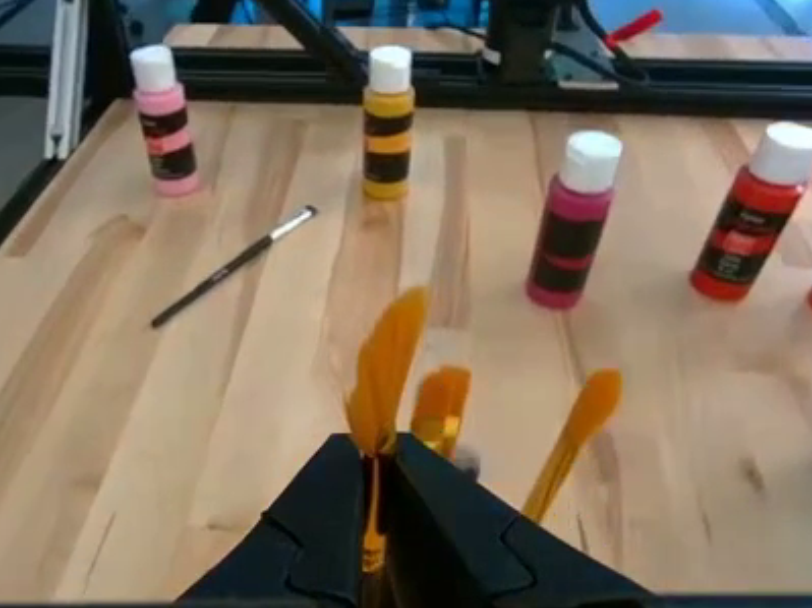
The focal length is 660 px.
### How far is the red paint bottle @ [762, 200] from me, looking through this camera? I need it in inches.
13.6 inches

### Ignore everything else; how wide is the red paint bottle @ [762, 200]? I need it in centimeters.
3.3 centimeters

